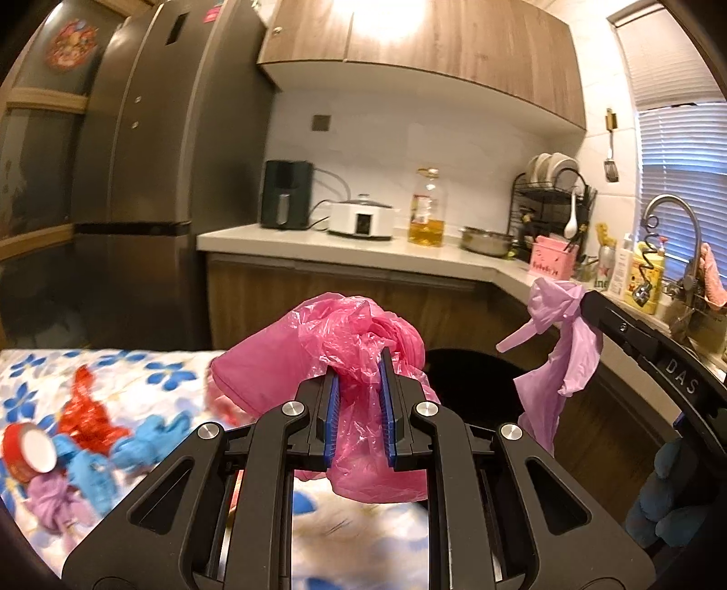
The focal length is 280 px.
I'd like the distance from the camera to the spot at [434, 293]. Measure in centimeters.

Estimated at 85.3 cm.

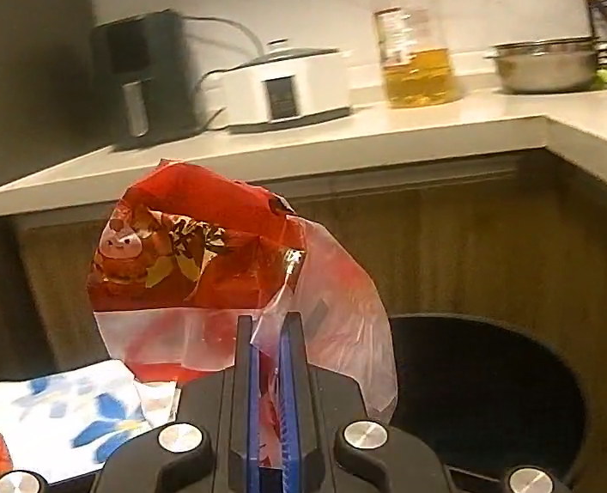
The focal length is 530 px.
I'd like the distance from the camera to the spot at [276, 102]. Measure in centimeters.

Estimated at 98.9 cm.

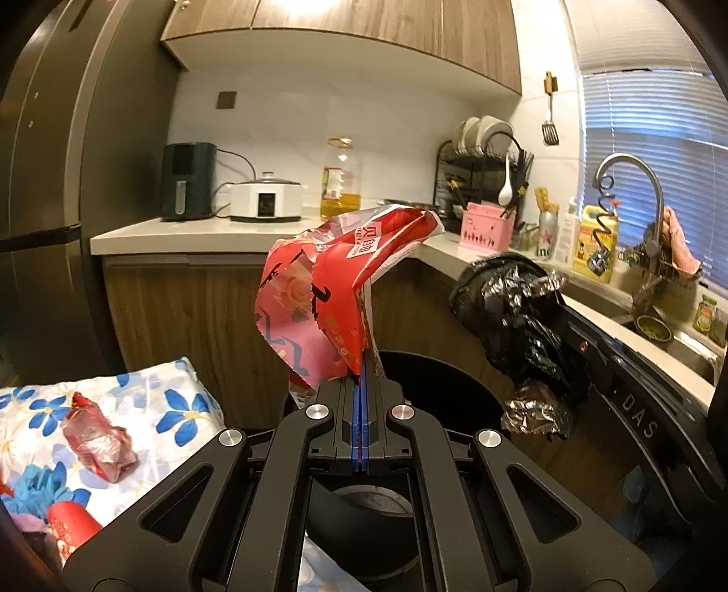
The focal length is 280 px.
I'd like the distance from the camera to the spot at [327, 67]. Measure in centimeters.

Estimated at 95.7 cm.

